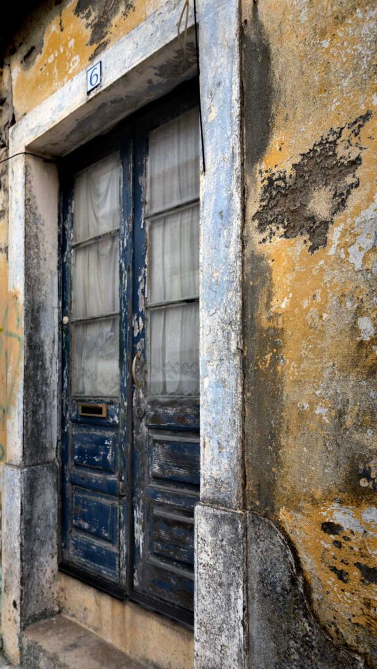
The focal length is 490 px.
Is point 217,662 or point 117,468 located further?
point 117,468

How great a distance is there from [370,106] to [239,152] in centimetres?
50

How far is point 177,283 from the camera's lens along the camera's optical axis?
2529 millimetres

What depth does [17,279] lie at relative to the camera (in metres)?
3.16

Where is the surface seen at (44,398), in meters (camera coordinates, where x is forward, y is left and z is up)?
(3.15, 0.92, -0.41)

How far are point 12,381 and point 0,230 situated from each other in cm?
106

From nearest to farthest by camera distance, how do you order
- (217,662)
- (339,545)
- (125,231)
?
(339,545)
(217,662)
(125,231)

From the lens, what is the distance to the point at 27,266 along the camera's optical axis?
3.13 metres

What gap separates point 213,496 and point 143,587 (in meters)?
1.06

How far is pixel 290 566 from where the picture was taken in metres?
1.58

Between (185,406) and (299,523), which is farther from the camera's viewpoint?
(185,406)

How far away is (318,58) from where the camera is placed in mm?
1628

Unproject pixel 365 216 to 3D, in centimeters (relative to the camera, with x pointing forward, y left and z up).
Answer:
(148, -53, 36)

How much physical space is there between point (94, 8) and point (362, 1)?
171 cm

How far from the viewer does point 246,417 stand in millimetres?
1770

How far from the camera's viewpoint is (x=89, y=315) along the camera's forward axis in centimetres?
310

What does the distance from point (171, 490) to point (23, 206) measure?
6.55 ft

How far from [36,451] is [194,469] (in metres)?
1.24

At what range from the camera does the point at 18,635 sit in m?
2.91

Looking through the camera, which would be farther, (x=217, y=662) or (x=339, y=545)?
(x=217, y=662)

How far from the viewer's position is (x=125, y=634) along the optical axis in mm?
2600

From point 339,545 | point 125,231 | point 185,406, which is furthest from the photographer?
point 125,231

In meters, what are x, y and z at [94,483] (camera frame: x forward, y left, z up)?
(2.92, 0.56, -0.89)
